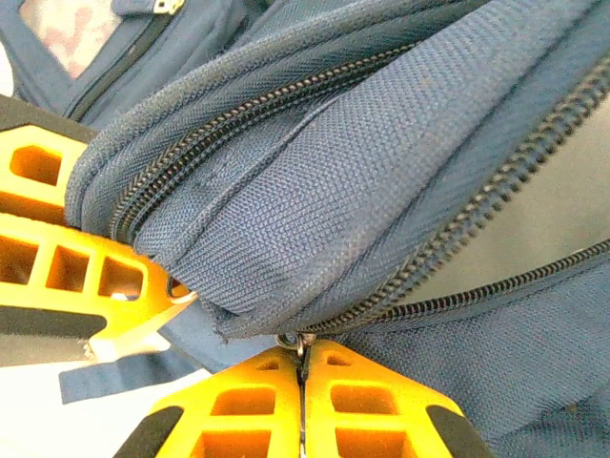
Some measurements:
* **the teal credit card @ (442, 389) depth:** Not in frame.
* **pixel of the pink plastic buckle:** Not in frame.
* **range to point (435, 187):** 2.5 inches.
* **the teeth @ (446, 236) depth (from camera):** 2.6 inches.
